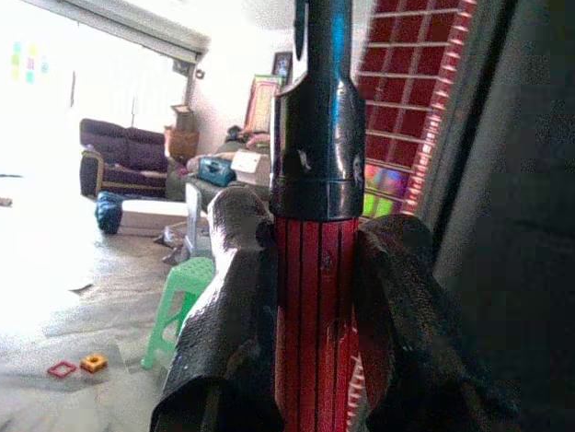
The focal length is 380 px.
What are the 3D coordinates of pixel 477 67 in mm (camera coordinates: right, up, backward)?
(321, 251, -630)

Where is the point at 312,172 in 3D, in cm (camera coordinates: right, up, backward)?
(0.5, 0.9, -8.1)

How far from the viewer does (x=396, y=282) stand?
6.9 cm

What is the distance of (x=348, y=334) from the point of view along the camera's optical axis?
95 mm

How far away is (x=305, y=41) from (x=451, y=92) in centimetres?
61.5

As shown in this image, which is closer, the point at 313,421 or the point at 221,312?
the point at 221,312

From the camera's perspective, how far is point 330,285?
3.46 inches

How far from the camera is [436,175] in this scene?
621 millimetres

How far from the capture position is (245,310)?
0.064 meters

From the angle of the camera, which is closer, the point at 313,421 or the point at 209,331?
the point at 209,331

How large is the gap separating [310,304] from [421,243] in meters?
0.032

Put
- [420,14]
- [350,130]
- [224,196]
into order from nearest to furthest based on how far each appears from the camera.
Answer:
1. [350,130]
2. [224,196]
3. [420,14]

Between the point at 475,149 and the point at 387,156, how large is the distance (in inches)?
6.13

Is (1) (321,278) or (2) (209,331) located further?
(1) (321,278)

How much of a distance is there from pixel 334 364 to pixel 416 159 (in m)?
0.575

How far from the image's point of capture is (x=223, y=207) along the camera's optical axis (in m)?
0.109

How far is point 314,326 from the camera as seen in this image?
9.1 centimetres

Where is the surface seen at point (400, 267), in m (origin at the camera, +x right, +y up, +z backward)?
(0.022, -0.010, -0.072)

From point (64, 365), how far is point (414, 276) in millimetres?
1635

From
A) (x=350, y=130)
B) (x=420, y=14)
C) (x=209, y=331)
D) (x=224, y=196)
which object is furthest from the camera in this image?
(x=420, y=14)

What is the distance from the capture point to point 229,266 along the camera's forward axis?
0.242 ft

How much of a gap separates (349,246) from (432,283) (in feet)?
0.073

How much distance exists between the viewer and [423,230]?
0.104 meters
